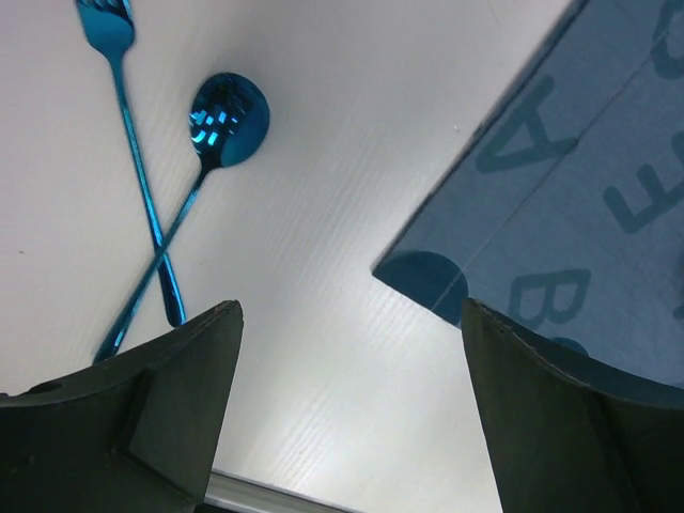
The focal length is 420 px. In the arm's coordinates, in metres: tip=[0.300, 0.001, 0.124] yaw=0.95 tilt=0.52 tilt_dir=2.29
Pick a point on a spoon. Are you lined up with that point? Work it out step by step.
Spoon: pixel (229, 112)
Spot straight below the gripper: (329, 224)
Offset right in the image ~ -0.048 m
Offset up in the image ~ 0.065 m
Image right, in the arm's axes = (cos(yaw), sin(yaw)) = (cos(0.95), sin(0.95)) = (0.582, 0.813)
Image up, in the arm's axes = (-sin(yaw), cos(yaw)) = (-0.813, 0.582)
Move = offset right * image right + offset up * image up = -0.048 * (0.582, 0.813) + 0.065 * (-0.813, 0.582) = (-0.081, -0.001) m
New position = tip + move = (0.300, 0.001) + (-0.081, -0.001) = (0.219, 0.000) m
Distance to move = sqrt((-0.081)**2 + (-0.001)**2) = 0.081 m
Lined up (within 0.02 m)? 0.081 >= 0.02, so no
